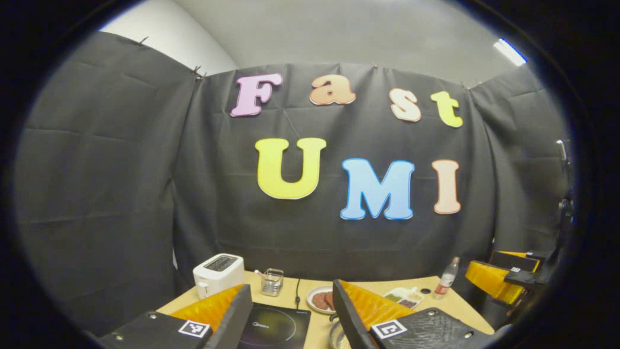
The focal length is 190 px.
the spot at pixel (140, 210) depth: 65 centimetres.
range the spot at pixel (303, 104) to the spot at pixel (197, 233): 104 centimetres.
distance camera to the spot at pixel (303, 104): 100 centimetres.
camera-to-spot at pixel (393, 108) distance: 97 centimetres.
depth reading for the spot at pixel (432, 204): 88 centimetres.
